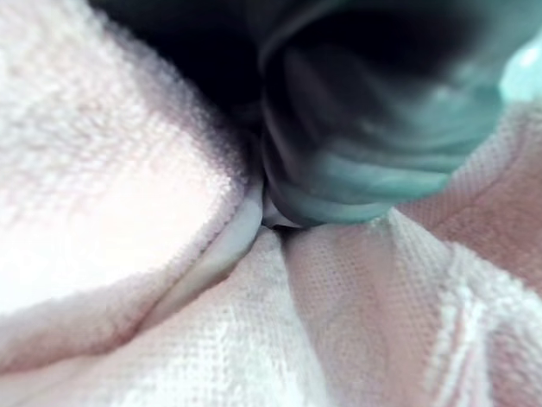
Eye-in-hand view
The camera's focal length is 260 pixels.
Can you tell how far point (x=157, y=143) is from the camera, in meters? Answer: Maybe 0.085 metres.
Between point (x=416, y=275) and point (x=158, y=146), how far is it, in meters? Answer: The distance is about 0.093 metres.
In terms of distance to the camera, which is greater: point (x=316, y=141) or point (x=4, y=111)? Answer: point (x=4, y=111)
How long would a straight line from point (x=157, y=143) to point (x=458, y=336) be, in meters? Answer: Just about 0.111 metres.
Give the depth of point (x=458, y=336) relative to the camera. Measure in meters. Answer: About 0.076 metres.
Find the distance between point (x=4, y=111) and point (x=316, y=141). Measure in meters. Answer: About 0.103 metres.
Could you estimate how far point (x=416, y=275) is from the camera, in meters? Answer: It's about 0.083 metres away.
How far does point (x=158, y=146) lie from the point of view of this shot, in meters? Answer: That's 0.084 metres.
